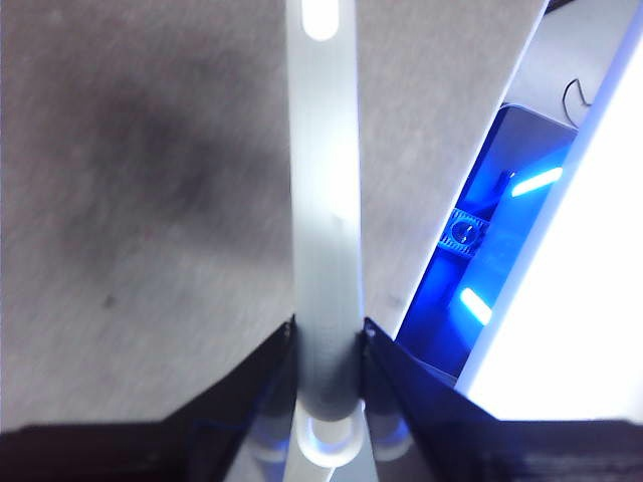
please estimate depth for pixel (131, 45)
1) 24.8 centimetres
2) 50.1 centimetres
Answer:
1) 24.8 centimetres
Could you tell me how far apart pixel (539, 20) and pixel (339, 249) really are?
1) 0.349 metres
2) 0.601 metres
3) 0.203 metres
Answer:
3) 0.203 metres
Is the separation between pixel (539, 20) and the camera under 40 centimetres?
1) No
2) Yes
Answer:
2) Yes
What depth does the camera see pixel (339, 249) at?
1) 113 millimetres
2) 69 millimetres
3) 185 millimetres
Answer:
1) 113 millimetres
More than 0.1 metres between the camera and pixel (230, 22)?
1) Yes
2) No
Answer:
1) Yes
